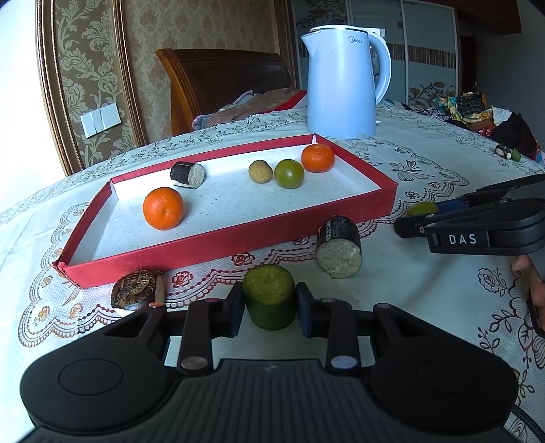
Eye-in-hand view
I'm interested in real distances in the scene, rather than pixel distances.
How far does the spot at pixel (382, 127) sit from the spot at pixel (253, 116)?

about 36.2 cm

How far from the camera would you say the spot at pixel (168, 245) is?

about 17.8 cm

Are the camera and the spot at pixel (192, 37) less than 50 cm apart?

no

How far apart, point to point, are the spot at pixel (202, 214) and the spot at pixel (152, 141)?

about 101.8 cm

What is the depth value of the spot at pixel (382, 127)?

about 51.5 cm

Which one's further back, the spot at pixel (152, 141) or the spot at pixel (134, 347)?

the spot at pixel (152, 141)

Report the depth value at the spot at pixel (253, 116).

about 68.4 cm

